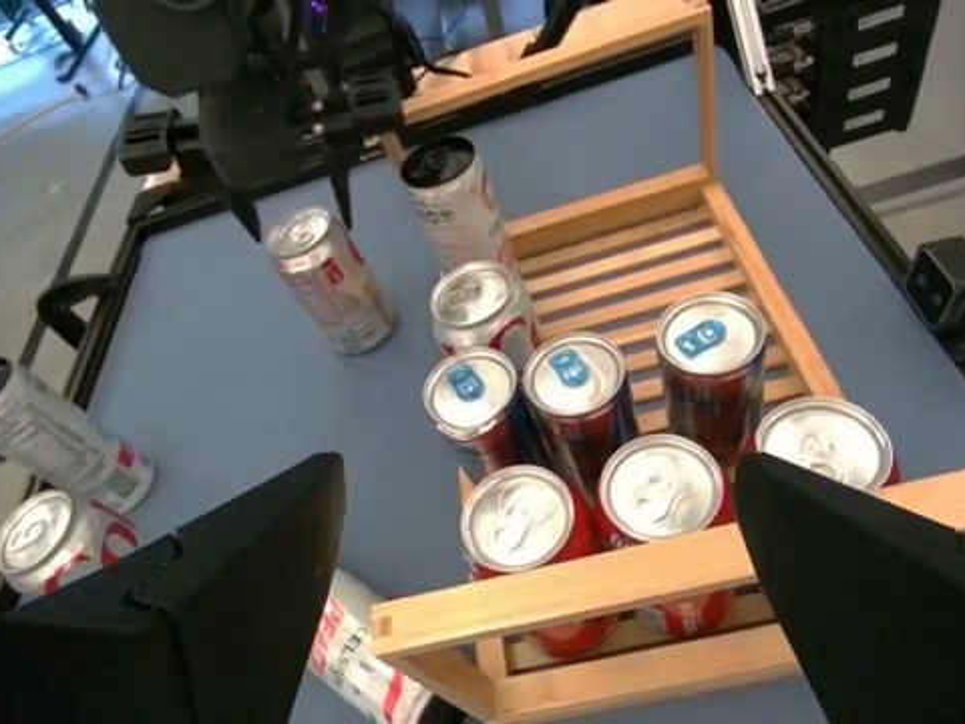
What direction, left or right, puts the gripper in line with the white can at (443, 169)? Left.
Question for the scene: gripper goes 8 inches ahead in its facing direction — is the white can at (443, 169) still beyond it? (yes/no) Yes.
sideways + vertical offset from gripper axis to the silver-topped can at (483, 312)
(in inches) 0.3 inches left and 1.8 inches down.
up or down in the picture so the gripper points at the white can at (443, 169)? Up.
